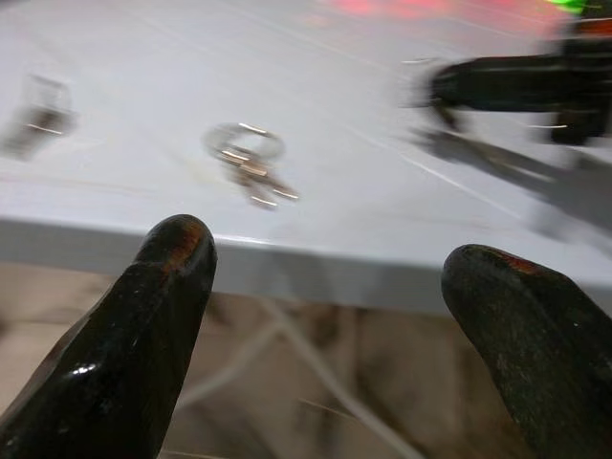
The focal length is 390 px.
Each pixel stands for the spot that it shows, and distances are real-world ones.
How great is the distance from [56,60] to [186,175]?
22.3 cm

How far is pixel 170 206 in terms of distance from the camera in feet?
0.69

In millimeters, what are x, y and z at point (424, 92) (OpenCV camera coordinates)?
(77, -94, 257)

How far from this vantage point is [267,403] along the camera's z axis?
0.85m

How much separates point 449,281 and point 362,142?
17.7 centimetres

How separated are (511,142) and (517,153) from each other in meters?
0.01

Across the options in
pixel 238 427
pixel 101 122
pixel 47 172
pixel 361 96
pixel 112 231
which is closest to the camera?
pixel 112 231

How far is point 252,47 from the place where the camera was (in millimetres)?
388

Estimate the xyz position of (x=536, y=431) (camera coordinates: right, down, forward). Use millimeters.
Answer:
(39, 34, 67)

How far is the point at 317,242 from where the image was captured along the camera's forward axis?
0.19 meters

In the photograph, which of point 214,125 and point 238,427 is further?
point 238,427

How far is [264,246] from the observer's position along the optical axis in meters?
0.19

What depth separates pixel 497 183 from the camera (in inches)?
9.32

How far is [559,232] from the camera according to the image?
20.7 centimetres

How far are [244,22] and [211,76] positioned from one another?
0.536 feet

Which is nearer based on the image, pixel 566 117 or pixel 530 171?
pixel 566 117

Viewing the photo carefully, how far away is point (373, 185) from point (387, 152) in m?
0.04

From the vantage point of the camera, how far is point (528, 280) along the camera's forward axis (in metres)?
0.07

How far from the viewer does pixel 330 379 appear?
2.351 ft

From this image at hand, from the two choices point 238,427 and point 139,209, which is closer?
point 139,209

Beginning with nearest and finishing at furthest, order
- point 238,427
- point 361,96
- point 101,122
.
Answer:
point 101,122 < point 361,96 < point 238,427

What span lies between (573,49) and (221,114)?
0.22 m

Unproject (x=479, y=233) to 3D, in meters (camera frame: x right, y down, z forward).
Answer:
(0.090, 0.000, 0.204)
